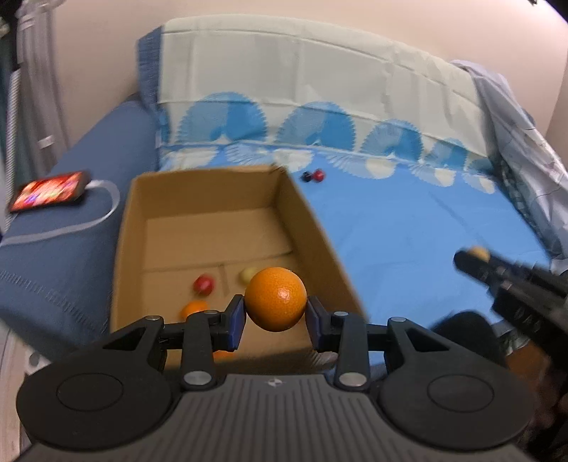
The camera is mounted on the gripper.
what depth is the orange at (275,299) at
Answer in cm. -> 13.3 cm
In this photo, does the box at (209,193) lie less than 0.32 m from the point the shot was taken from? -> no
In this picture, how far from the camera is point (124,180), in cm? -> 42.9 cm
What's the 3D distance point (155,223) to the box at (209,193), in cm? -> 12.4 cm
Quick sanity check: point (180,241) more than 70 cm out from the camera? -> no
